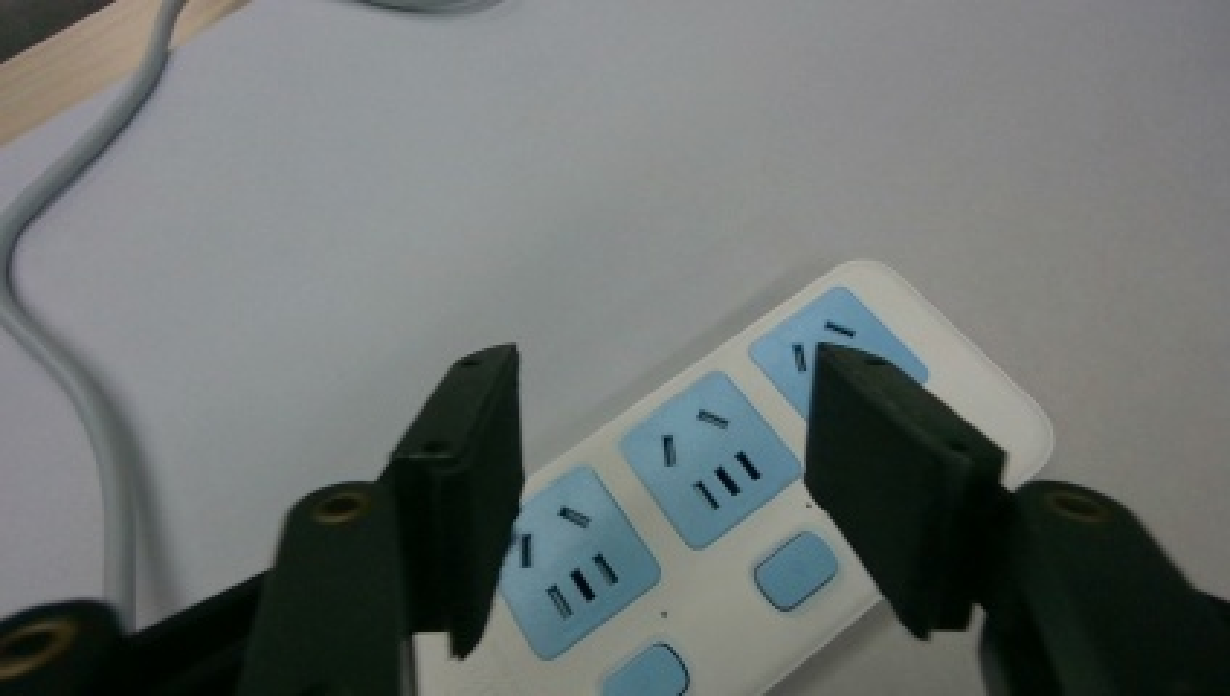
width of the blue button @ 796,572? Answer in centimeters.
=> About 1.2cm, judging by the image.
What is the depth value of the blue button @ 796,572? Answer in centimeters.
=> The camera is 14.3cm from the blue button @ 796,572.
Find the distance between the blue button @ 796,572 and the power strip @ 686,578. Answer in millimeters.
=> Just about 25mm.
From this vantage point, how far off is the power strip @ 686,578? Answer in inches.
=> About 5.7in.
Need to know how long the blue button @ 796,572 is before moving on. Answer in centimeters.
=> 1.7cm end to end.
